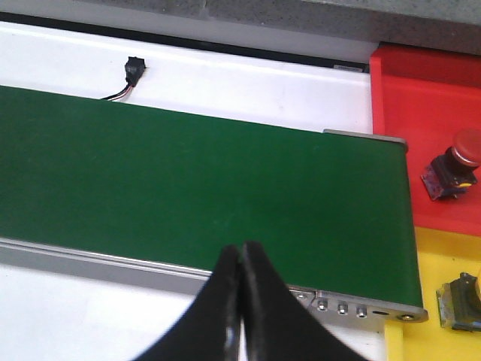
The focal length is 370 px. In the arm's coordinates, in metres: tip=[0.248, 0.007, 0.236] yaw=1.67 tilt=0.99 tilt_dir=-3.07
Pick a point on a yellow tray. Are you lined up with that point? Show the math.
Yellow tray: at (446, 253)
Where the gripper would land if lowered straight down: below the image
Error right in the image ~ 0.199 m
Error up in the image ~ 0.101 m
Image right, in the arm's axes = (cos(yaw), sin(yaw)) = (cos(1.67), sin(1.67)) = (-0.099, 0.995)
Image up, in the arm's axes = (-sin(yaw), cos(yaw)) = (-0.995, -0.099)
Move = error right * image right + error up * image up = 0.199 * (-0.099, 0.995) + 0.101 * (-0.995, -0.099) = (-0.120, 0.188) m
Target = tip + move = (0.248, 0.007) + (-0.120, 0.188) = (0.128, 0.195) m
Distance to move = sqrt((-0.120)**2 + 0.188**2) = 0.223 m
Lined up (within 0.02 m)? 0.223 >= 0.02, so no
